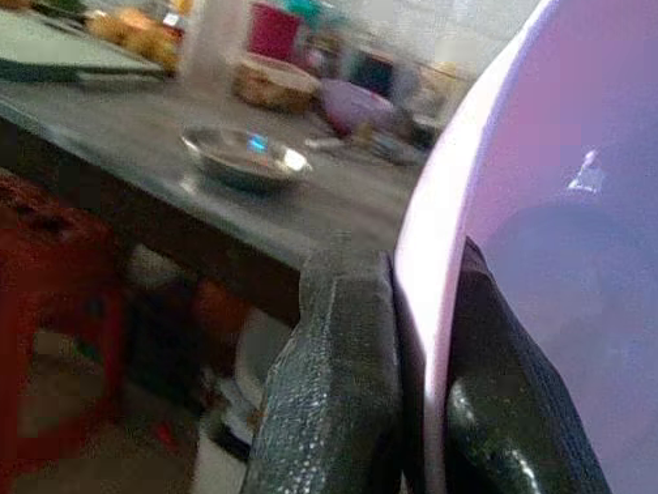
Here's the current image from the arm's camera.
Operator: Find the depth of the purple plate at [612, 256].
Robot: 133 mm
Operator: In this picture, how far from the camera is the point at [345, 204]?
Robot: 580 mm
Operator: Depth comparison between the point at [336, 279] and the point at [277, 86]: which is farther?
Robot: The point at [277, 86]
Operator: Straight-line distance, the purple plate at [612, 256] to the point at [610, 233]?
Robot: 6 mm
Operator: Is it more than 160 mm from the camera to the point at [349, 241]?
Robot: No
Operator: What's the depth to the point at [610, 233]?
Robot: 133 mm
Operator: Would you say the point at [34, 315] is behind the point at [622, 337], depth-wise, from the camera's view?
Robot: Yes
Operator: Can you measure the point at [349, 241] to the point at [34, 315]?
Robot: 841 mm
